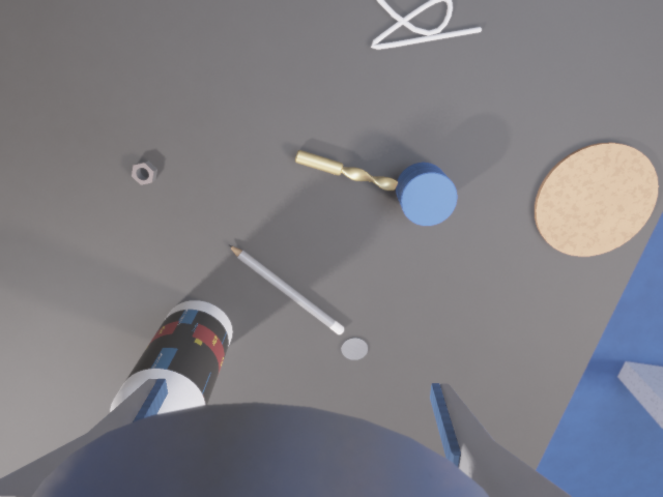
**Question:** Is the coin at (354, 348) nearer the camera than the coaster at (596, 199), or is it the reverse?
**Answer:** Closer: the coaster

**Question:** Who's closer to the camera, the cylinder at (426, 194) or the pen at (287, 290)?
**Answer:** I'd say the cylinder.

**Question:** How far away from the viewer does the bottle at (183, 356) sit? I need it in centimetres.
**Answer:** Roughly 33.5 cm.

